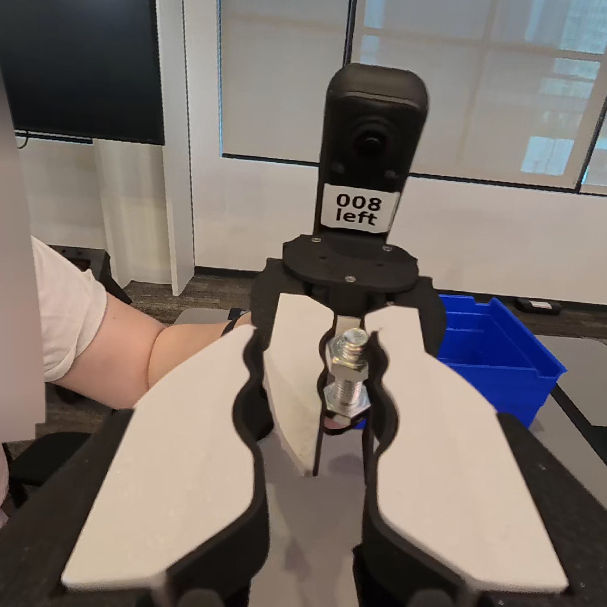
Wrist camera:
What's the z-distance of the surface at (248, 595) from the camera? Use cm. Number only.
30.4

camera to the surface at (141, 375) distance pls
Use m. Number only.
0.443

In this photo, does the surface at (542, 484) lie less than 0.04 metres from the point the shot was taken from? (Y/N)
N

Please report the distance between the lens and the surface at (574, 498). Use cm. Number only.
6.8

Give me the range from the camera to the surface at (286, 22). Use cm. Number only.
266.0

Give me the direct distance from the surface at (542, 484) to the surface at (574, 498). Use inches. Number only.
0.2

